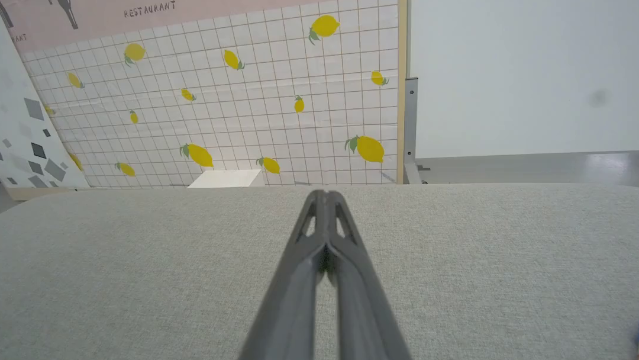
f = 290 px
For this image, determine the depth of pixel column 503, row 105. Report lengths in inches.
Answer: 37.3 in
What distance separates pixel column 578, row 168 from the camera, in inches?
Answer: 39.7 in
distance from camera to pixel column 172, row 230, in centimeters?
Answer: 36.5 cm
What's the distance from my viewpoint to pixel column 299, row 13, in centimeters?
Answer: 75.0 cm
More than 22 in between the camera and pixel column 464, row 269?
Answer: no
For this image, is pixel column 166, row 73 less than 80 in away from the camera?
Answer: yes
